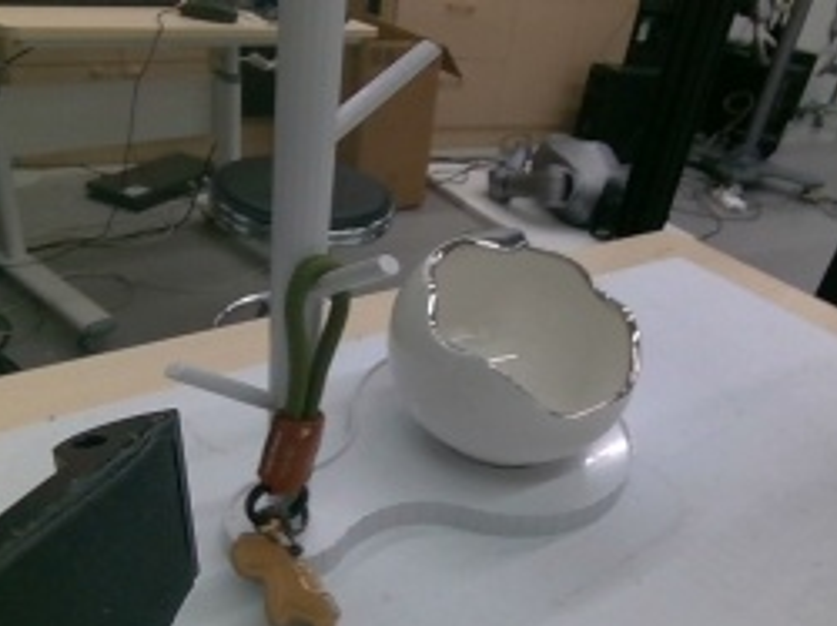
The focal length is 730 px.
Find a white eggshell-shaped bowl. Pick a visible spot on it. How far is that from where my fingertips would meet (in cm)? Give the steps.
Where the fingertips would meet: pixel (527, 450), depth ≈ 11.4 cm
White eggshell-shaped bowl: pixel (510, 343), depth ≈ 42.8 cm
Ahead = object depth − fingertip depth = 42.8 − 11.4 = 31.4 cm
Right of the fingertips ≈ 1.7 cm
Down from the fingertips ≈ -4.2 cm
Distance = √(ahead² + right² + down²) = √(31.4² + 1.7² + (-4.2)²) = 31.7 cm
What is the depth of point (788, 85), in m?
3.669
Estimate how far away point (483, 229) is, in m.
2.460
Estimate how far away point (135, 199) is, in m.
2.128
